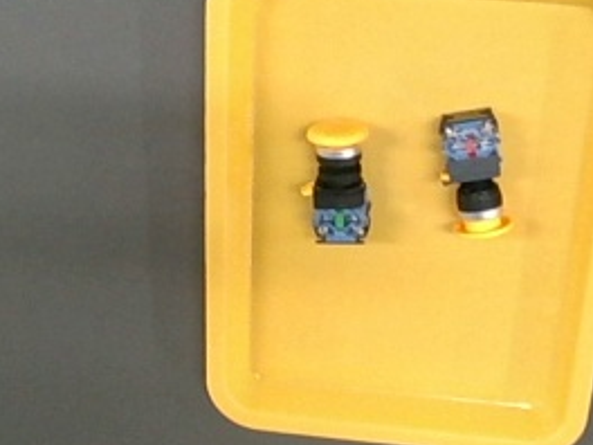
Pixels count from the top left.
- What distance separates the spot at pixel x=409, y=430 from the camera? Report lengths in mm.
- 619 millimeters.
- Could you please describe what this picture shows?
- Two push-button switches with yellow caps and black and blue bodies lie in a yellow tray on a dark gray surface.
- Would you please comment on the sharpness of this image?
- Slightly soft and low resolution.
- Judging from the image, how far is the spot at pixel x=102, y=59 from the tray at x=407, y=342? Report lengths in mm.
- 287 millimeters.
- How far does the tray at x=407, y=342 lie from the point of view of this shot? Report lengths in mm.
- 619 millimeters.
